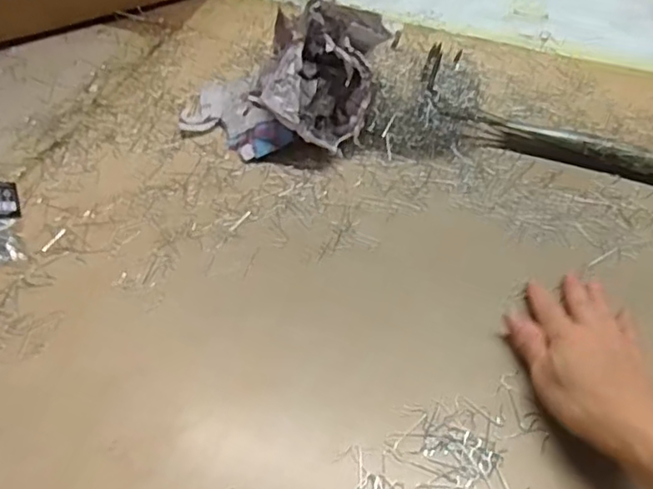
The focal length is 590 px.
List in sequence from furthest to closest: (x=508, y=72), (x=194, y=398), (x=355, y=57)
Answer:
(x=508, y=72) > (x=355, y=57) > (x=194, y=398)

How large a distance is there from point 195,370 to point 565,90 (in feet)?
1.685

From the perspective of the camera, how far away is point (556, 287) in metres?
0.466

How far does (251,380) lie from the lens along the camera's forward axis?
0.409m

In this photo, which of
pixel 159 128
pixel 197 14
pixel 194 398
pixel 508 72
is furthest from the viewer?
pixel 197 14

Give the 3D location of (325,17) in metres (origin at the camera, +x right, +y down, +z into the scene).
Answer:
(0.000, -0.201, 0.533)

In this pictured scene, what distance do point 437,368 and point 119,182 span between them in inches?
12.94

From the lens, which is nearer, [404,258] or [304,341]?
[304,341]

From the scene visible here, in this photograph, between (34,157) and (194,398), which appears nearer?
(194,398)

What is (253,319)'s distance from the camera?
44.4 centimetres

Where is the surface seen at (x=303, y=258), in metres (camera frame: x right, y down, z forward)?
(-0.019, 0.012, 0.488)

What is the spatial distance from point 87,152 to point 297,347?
0.300 metres

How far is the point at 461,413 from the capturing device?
0.392 metres

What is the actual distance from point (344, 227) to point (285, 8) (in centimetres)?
22.7

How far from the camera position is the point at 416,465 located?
366 millimetres

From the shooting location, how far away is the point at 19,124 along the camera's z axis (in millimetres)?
605

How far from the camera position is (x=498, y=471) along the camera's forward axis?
364mm

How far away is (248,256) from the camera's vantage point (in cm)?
48.7

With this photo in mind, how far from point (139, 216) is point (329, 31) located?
235 mm

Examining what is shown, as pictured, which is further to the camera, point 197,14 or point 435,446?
point 197,14

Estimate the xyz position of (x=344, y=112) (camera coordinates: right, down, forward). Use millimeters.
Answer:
(17, -126, 573)

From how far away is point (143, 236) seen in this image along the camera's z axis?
0.500 m

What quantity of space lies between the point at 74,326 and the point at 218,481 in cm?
16.4
